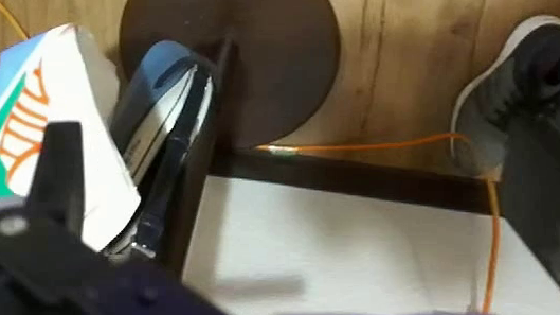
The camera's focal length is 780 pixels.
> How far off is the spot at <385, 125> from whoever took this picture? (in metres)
1.485
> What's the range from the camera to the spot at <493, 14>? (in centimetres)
138.3
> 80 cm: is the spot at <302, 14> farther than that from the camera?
Yes.
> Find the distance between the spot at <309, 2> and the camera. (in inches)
53.7
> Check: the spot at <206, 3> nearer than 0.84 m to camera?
No.
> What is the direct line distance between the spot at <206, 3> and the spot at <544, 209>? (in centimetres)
125.7
